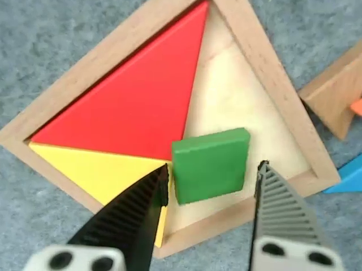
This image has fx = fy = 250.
What's the distance from my viewpoint to the yellow triangle at [102, 168] (centimetres)? Tell me briefly. -> 12.8cm, roughly.
What's the z-distance of the red triangle at [141, 96] from the camera (centimetres)? Answer in a sentence. -> The red triangle at [141, 96] sits about 10.5cm away.
The green square at [210, 165] — depth (centimetres)? Answer in a sentence. -> The green square at [210, 165] sits about 11.9cm away.
Looking at this photo, is the spot at [195, 220] farther from the camera than the wooden tray at [266, 73]? -> yes
Which is closer: the spot at [21, 114], the spot at [167, 209]? Tell me briefly. -> Should be the spot at [21, 114].
Need depth of the spot at [20, 95] from the camera. Measure in centimetres. Tell me briefly. -> Close to 11.7cm.
Ranking the spot at [179, 211] and the spot at [294, 225] by distance from the camera, which comes out farther? Answer in a sentence. -> That's the spot at [179, 211].
